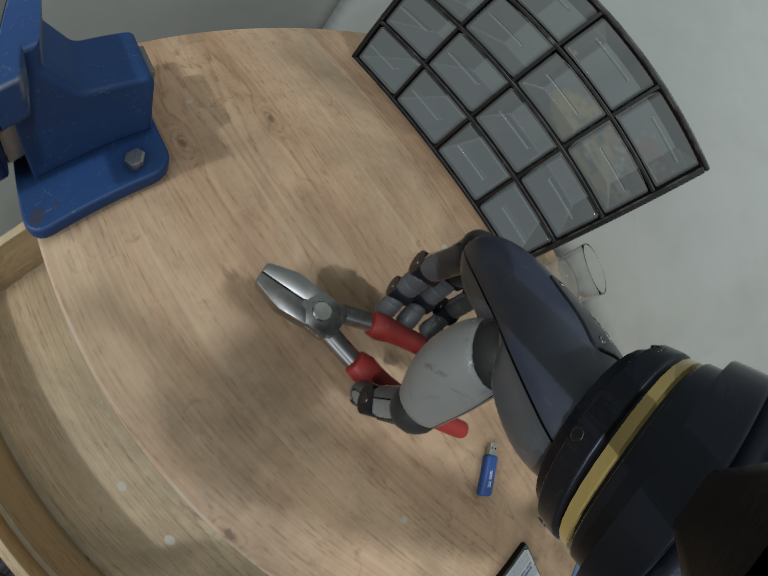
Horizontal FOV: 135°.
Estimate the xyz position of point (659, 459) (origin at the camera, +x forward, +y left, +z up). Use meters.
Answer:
(0.036, -0.048, -0.030)

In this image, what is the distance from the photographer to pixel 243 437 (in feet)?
0.607

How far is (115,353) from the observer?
154 mm

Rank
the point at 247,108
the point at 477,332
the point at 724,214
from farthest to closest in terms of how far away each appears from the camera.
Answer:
the point at 724,214
the point at 247,108
the point at 477,332

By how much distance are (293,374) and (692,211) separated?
61.1 centimetres

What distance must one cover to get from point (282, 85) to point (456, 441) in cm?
42.0

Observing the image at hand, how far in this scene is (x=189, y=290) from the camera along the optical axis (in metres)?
0.197

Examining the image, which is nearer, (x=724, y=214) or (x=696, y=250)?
(x=724, y=214)

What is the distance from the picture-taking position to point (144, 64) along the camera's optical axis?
148 millimetres

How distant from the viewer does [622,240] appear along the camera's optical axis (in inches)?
18.11

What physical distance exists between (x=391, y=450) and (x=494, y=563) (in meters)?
0.205

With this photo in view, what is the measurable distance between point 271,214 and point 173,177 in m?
0.090

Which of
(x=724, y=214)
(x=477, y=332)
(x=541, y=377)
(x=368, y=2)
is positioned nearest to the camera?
(x=541, y=377)

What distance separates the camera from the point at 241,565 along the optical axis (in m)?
0.249

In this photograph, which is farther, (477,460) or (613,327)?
(613,327)

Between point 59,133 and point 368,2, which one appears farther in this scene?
point 368,2

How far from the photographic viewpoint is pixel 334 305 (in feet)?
0.601

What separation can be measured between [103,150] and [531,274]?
28.9 cm

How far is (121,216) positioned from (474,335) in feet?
0.798

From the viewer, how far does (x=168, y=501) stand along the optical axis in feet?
0.786

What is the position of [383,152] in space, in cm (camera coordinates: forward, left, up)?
(35.9, 0.1, 15.9)

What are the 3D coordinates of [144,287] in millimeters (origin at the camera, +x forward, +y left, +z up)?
(178, 162, 0)

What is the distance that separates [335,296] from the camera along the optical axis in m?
0.262
